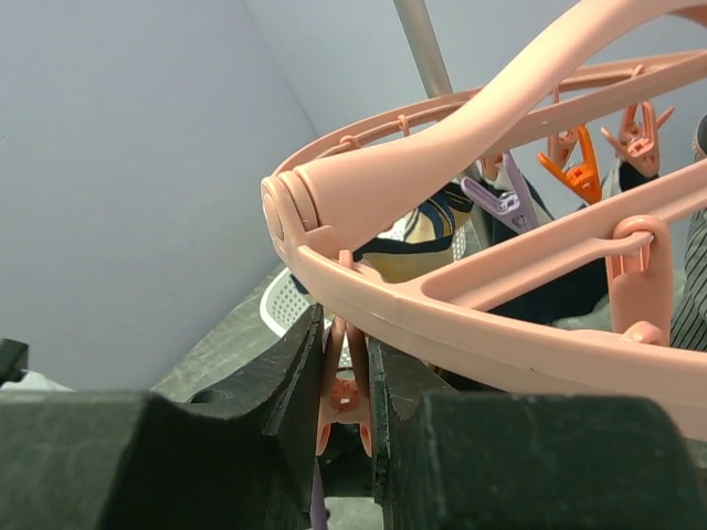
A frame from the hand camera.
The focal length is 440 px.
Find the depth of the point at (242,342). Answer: 31.4 inches
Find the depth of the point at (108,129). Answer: 27.5 inches
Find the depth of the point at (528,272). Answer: 4.2 inches
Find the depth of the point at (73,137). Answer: 26.5 inches
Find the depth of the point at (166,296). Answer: 32.4 inches
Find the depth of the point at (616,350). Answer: 3.1 inches
